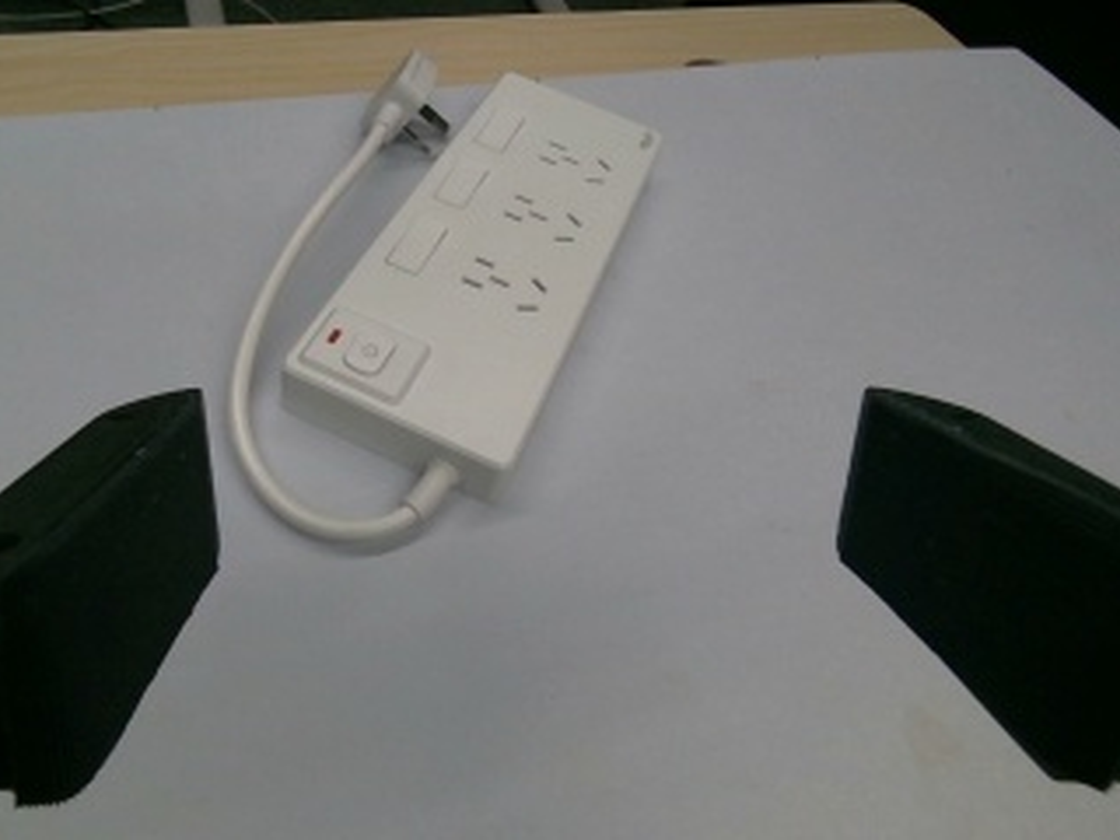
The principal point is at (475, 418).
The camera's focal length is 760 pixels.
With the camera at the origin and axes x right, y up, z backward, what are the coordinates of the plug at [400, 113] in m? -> (-0.034, 0.140, -0.346)
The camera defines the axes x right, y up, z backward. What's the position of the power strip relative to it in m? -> (-0.018, 0.021, -0.268)
